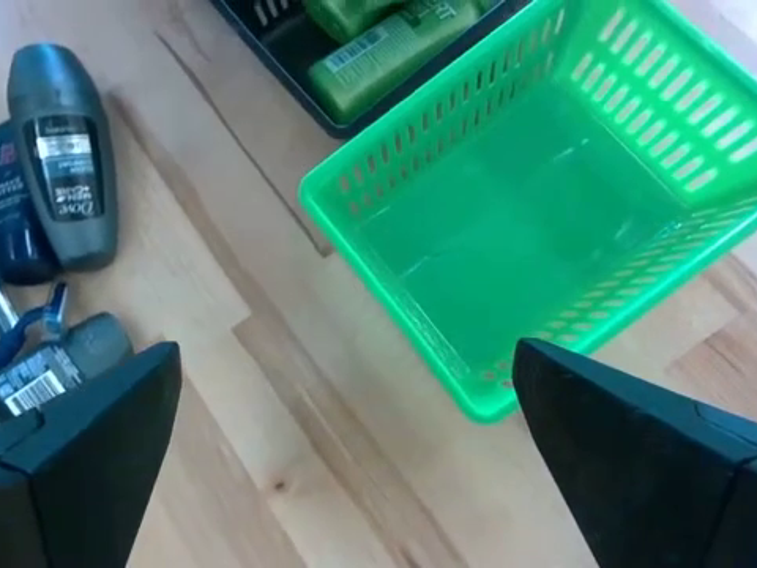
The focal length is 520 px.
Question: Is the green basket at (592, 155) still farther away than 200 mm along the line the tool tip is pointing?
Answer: no

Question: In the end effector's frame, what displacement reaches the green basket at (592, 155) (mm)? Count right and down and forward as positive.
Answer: (118, -29, 146)

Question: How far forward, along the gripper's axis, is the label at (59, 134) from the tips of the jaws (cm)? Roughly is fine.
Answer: 17

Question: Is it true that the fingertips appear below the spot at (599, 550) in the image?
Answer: no

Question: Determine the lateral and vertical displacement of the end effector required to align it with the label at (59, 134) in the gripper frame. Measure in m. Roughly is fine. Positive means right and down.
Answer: (-0.14, -0.04)

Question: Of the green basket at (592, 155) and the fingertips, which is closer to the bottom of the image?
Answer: the fingertips

